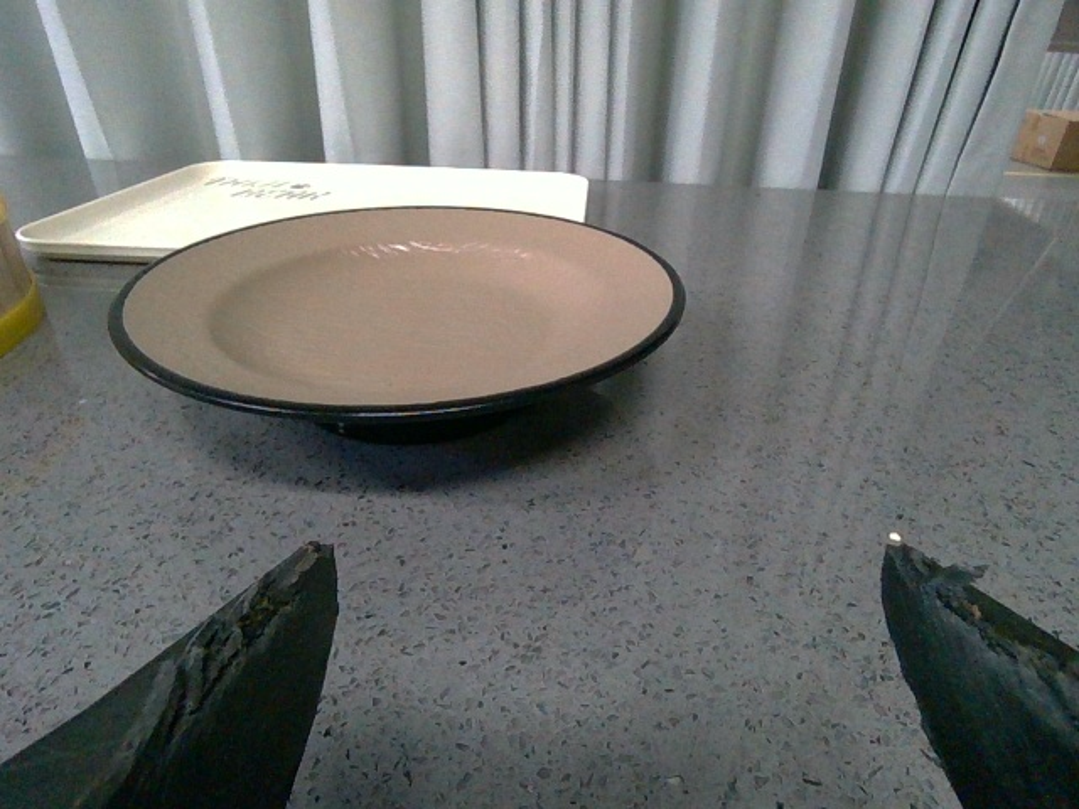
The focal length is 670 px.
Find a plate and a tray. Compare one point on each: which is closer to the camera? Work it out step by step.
Plate: at (397, 304), depth: about 32.6 cm
Tray: at (304, 184), depth: about 65.4 cm
Depths: 32.6 < 65.4
Answer: plate
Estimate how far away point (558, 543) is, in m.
0.21
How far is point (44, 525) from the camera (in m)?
0.22
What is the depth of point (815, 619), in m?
0.19
